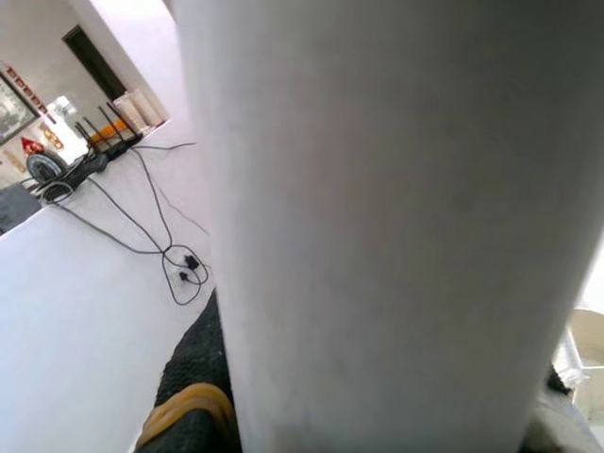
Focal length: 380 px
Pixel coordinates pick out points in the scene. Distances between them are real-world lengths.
Euclidean pixel [494, 308]–pixel [343, 267]	2 cm
sensor-to-pixel [273, 85] distance	5 cm
viewer distance to pixel [494, 308]	5 cm
distance camera to pixel [308, 426]	6 cm
pixel [398, 88] to pixel [308, 426] straight line	5 cm
distance from camera to pixel [420, 210]	5 cm
pixel [343, 267] depth from viewpoint	5 cm
point-to-point distance pixel [273, 85]–pixel [344, 125]	1 cm
